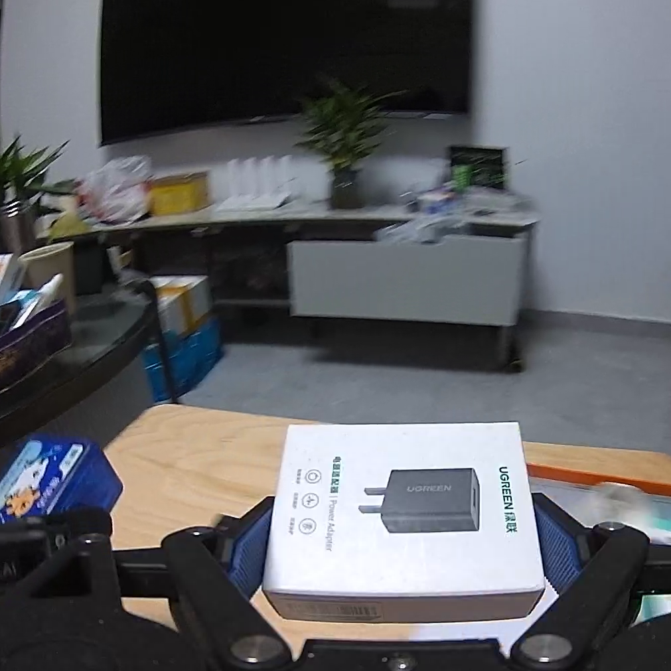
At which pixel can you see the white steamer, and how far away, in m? No white steamer in this image.
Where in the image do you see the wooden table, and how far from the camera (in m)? (186,452), 0.460m
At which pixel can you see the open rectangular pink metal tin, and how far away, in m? Not in view.
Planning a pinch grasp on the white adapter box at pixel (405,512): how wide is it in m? 0.068m.
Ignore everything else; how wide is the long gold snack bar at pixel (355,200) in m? Can't see any long gold snack bar.
